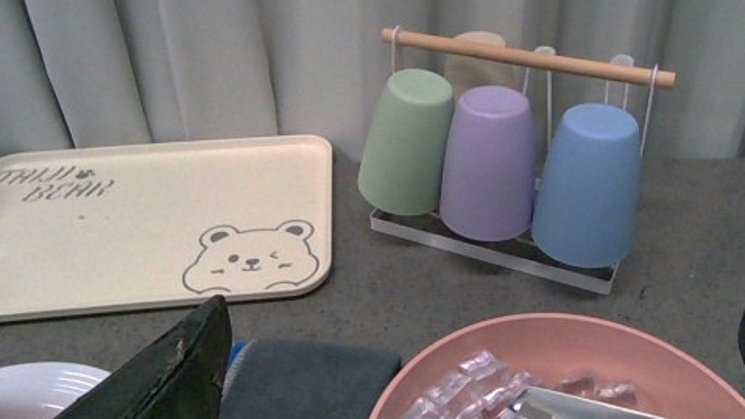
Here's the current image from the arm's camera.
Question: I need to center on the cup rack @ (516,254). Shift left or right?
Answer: right

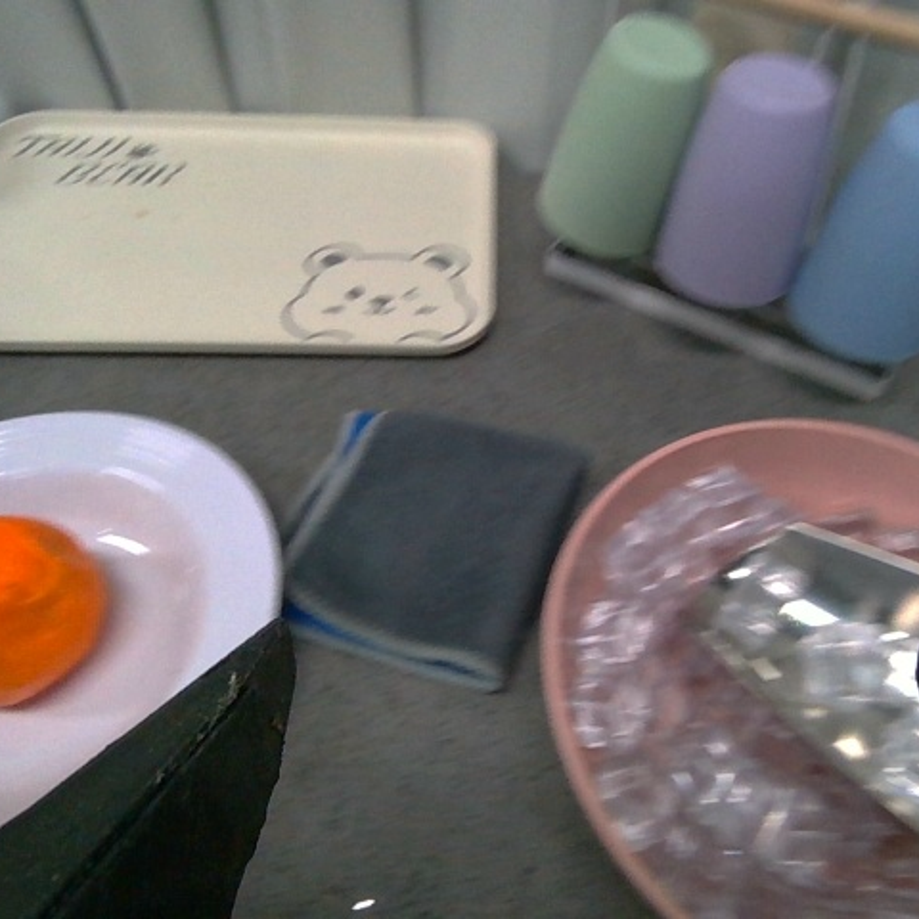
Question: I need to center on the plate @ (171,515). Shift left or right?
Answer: left

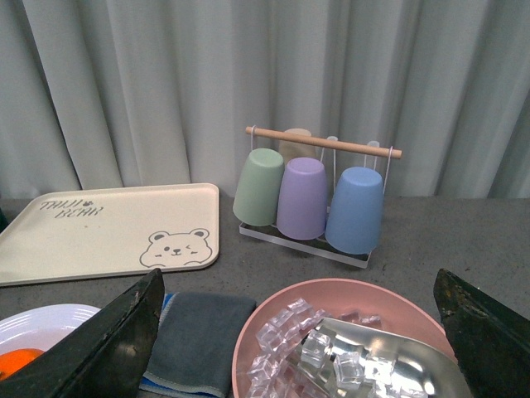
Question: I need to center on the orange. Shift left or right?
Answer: left

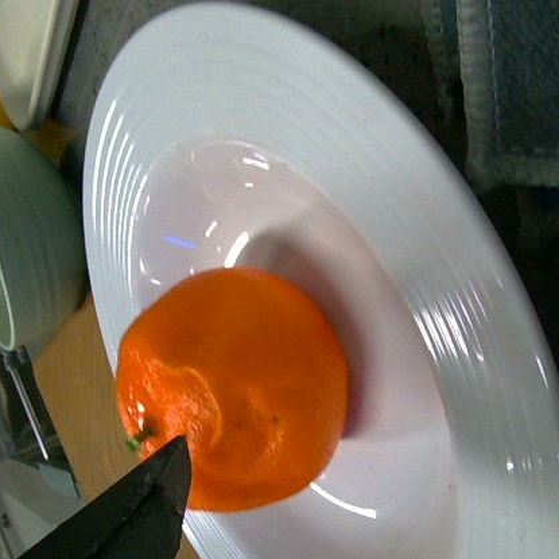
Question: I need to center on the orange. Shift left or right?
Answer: left

